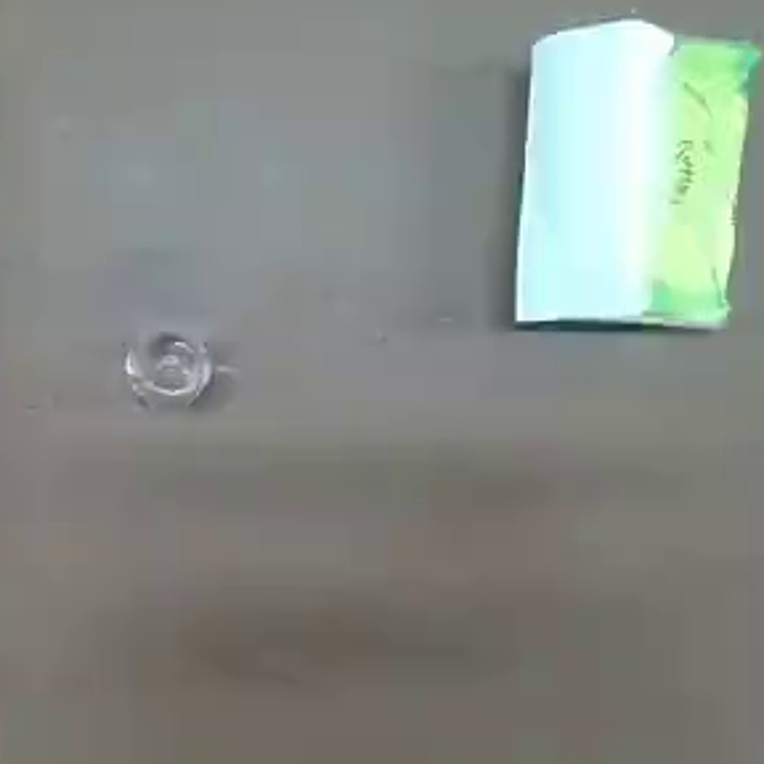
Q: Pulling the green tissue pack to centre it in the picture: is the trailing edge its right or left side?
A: Right
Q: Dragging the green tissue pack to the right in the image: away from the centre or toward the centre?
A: Away from the centre
